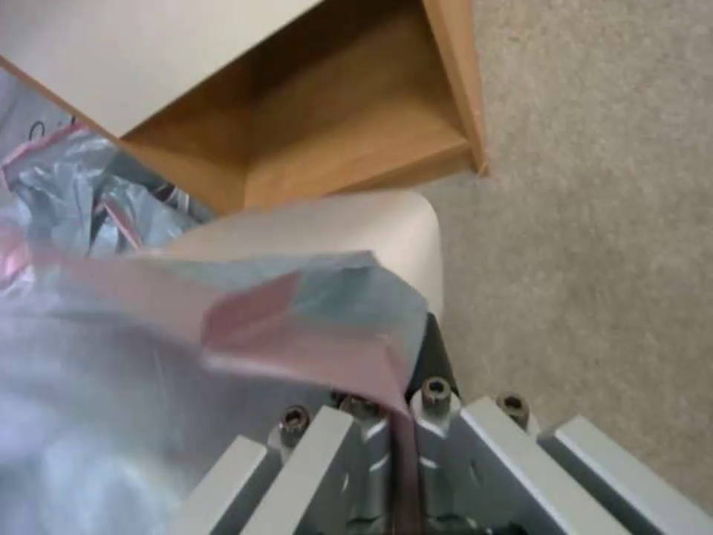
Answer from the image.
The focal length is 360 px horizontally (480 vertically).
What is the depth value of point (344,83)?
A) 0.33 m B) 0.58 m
B
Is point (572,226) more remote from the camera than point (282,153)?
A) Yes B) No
B
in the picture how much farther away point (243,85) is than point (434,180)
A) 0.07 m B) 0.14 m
B
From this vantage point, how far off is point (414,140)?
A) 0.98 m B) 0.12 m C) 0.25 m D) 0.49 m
D
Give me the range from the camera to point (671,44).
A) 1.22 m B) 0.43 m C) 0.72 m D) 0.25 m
B
